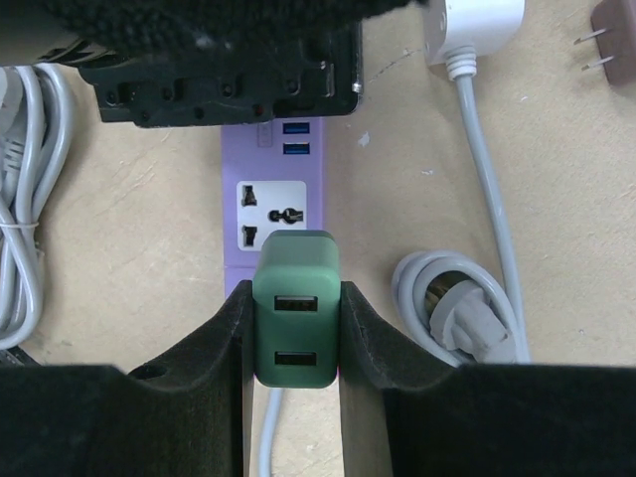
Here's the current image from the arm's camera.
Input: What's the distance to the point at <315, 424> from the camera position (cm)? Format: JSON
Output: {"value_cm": 24.9}
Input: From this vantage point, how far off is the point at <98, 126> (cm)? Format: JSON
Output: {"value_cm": 24.1}
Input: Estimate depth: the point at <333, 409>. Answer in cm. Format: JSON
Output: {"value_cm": 24.7}
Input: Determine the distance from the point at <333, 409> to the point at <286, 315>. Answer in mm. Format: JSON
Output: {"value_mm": 147}
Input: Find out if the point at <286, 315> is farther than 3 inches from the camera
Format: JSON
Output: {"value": true}
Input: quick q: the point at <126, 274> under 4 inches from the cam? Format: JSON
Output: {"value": false}
